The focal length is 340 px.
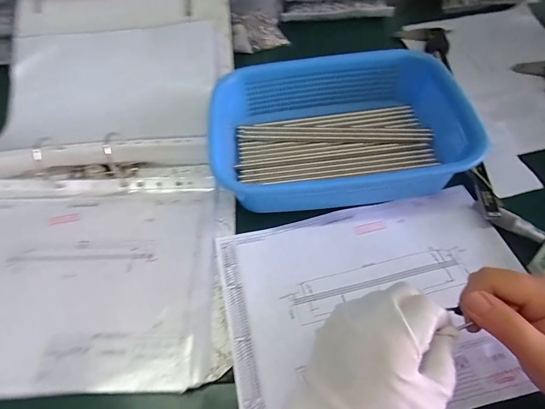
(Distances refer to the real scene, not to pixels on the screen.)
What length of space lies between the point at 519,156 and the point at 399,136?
13.6 cm

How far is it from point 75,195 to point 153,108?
0.200m

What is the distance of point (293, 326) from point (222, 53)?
397 mm

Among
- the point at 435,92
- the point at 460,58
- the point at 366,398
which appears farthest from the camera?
the point at 460,58

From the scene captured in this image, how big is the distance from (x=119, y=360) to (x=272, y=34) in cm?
51.3

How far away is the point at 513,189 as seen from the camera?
0.434 m

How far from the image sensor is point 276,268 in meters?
0.359

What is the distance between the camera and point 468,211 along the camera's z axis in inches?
14.82

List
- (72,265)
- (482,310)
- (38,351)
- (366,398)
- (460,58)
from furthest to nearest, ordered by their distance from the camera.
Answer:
(460,58) > (72,265) > (38,351) > (482,310) > (366,398)

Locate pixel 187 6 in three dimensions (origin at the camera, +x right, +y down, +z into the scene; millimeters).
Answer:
(-130, -302, 525)

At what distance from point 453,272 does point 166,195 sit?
1.068 feet

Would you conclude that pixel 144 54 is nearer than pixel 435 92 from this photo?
No

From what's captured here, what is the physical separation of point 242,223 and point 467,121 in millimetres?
267

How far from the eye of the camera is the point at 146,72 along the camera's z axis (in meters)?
0.529

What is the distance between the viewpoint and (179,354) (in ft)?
1.012

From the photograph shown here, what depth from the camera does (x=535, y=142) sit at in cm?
46.6

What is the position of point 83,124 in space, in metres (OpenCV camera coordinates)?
(-0.294, -0.124, 0.534)

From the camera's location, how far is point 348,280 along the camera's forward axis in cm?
35.0

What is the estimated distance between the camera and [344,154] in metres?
0.433

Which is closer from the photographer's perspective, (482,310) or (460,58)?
(482,310)

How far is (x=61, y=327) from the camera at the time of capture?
0.332m

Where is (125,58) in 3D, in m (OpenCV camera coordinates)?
(-0.222, -0.221, 0.520)
